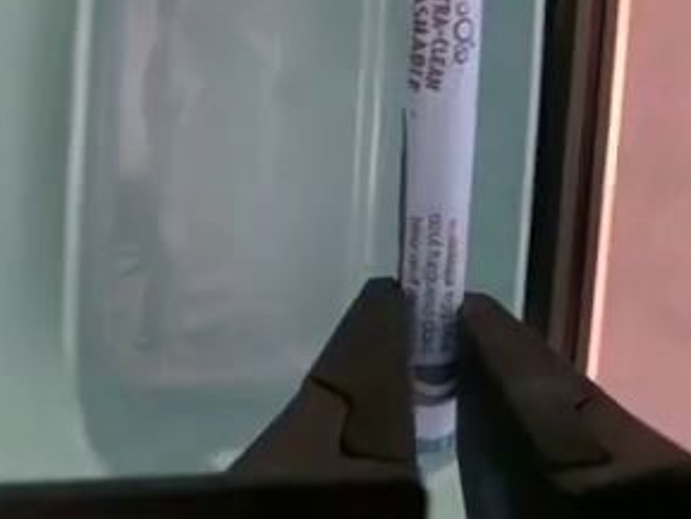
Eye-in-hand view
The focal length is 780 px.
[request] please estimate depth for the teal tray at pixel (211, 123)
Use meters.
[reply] The camera is 0.205 meters from the teal tray at pixel (211, 123).
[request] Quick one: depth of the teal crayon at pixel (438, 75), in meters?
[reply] Depth: 0.087 meters.
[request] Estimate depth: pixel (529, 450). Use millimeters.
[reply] 69 millimeters, roughly.
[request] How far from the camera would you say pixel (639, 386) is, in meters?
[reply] Around 1.489 meters.
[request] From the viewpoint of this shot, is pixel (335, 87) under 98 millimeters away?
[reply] nope
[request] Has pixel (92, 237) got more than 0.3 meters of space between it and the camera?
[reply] nope
